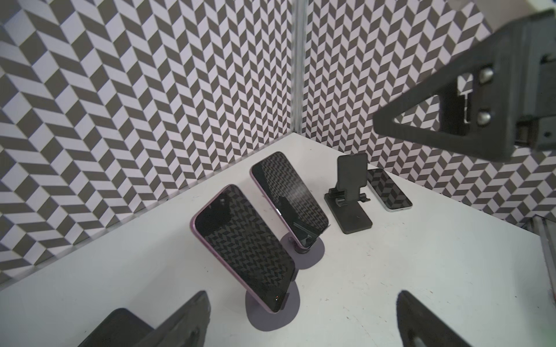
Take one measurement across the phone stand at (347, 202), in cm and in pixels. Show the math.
Physical span ≈ 14.9 cm
Edge pixels: (343, 155), (350, 233)
Span in pixels = √((350 - 343)² + (233 - 155)²) = 78 px
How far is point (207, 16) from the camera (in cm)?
39.9
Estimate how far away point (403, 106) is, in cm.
13.9
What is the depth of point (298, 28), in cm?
57.3
